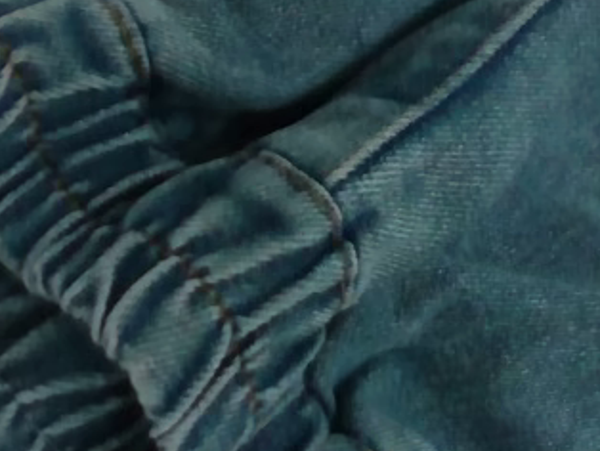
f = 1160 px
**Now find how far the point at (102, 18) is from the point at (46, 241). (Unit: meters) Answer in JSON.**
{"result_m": 0.040}

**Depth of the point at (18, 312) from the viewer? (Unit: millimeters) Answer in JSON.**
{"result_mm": 186}

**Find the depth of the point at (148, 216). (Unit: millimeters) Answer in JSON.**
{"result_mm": 188}

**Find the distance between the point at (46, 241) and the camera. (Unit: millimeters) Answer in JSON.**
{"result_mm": 183}

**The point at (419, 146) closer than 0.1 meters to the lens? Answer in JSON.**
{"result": false}

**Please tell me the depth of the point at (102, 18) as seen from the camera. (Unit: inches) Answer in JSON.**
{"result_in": 7.7}

